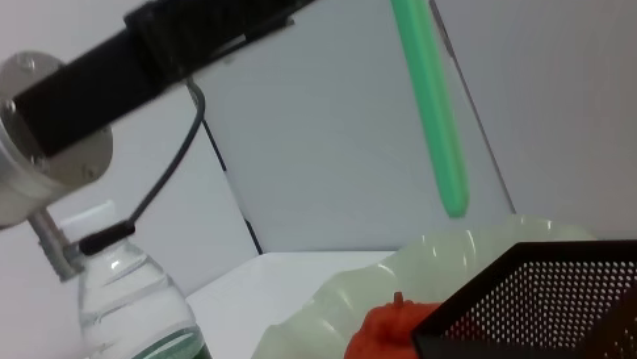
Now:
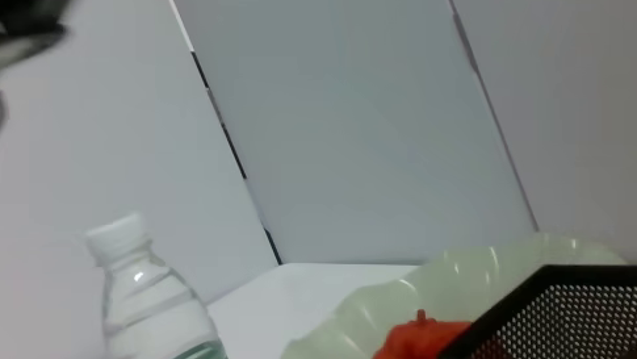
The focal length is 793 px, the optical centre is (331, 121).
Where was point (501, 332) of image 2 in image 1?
[474, 309]
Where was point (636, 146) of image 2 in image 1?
[609, 128]
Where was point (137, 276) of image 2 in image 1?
[113, 265]
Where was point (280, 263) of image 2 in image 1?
[261, 252]
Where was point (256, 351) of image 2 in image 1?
[237, 339]
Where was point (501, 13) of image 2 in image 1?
out of view
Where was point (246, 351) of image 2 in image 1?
[226, 340]
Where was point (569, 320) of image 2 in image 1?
[542, 296]
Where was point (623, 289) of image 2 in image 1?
[594, 265]
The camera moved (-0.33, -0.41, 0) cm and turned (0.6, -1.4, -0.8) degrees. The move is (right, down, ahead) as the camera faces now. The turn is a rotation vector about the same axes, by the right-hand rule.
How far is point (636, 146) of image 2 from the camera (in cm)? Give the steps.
Match in image 1: (609, 128)
Lens distortion: small
Without the rotation = (609, 128) rotated by (-0.6, 1.4, 0.8) degrees = (631, 140)
Disparity in y = 140 - 146 = -6 px, too small to triangulate
Depth by eye ~ 54.0 cm
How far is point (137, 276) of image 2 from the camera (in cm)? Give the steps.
Match in image 1: (113, 265)
Lens distortion: small
Without the rotation = (113, 265) rotated by (-0.6, 1.4, 0.8) degrees = (131, 270)
Disparity in x = 131 - 137 = -6 px, too small to triangulate
Depth by eye ~ 44.3 cm
